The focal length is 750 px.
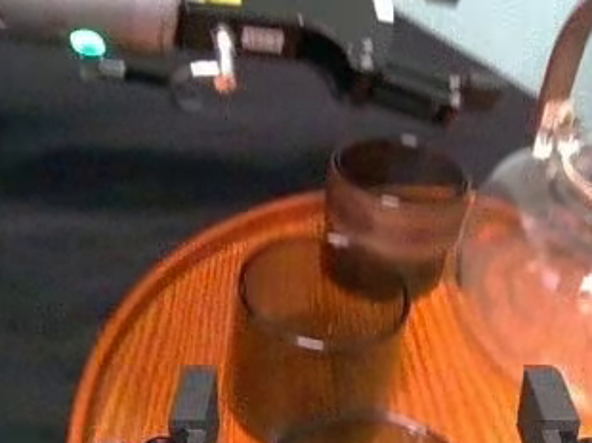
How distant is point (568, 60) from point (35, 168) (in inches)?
12.00

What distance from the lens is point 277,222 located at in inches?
16.07

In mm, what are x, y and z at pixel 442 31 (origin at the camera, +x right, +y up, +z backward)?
(148, 193, -743)

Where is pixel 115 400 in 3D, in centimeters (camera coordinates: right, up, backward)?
(-7.1, -7.0, -30.7)

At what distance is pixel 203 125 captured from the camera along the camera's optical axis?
513mm

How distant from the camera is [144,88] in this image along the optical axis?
55.2 centimetres

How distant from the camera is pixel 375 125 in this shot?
53.8 cm

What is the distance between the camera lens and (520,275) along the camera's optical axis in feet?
1.05

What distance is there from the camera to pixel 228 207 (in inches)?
17.16

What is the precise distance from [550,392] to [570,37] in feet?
0.72

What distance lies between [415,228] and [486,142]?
0.22 m

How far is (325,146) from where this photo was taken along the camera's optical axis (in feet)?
1.66

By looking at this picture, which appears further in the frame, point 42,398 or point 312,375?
point 42,398

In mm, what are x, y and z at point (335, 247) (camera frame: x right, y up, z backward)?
(17, -10, -317)

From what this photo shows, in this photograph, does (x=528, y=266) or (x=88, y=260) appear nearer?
(x=528, y=266)

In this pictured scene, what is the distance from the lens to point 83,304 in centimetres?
35.9

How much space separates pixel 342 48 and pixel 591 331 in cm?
15.6

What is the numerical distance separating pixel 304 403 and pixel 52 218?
7.84 inches

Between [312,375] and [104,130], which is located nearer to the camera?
[312,375]

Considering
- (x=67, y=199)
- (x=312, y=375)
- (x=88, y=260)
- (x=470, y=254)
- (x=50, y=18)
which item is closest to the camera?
(x=312, y=375)

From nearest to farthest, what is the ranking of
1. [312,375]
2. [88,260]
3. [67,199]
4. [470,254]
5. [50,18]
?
1. [312,375]
2. [50,18]
3. [470,254]
4. [88,260]
5. [67,199]

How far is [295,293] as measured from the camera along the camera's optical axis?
32.7cm

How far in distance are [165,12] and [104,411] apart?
16.2 centimetres
